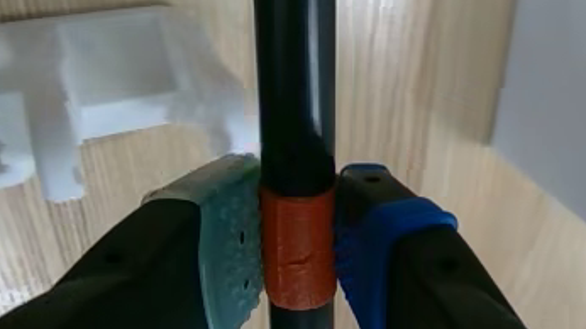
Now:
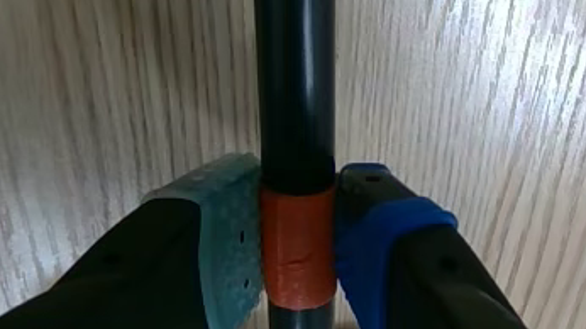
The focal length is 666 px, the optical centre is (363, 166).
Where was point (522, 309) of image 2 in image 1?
out of view
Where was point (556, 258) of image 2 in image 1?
out of view
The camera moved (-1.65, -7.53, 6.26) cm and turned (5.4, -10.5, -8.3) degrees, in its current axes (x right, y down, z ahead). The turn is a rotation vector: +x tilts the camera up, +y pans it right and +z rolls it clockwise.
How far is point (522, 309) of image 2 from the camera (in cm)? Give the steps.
In image 1: out of view, so can't triangulate
Depth by eye ≈ 16.6 cm
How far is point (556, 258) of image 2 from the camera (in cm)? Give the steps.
In image 1: out of view, so can't triangulate
Depth by eye ≈ 16.0 cm
